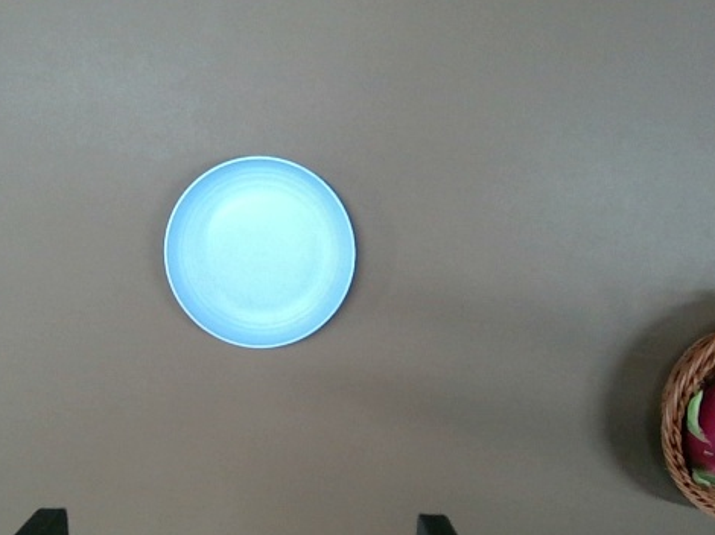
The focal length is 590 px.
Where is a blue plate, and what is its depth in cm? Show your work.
Position in the image: (259, 251)
Endpoints: (163, 253), (356, 253)
Apparent size = 356 - 163 = 193 px
Real size ≈ 20.5 cm
Depth = focal length · real size / apparent size = 590 · 20.5 / 193 = 62.7 cm
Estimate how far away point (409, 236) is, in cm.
62.9
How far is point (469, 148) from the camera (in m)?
0.608
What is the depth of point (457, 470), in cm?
68.0
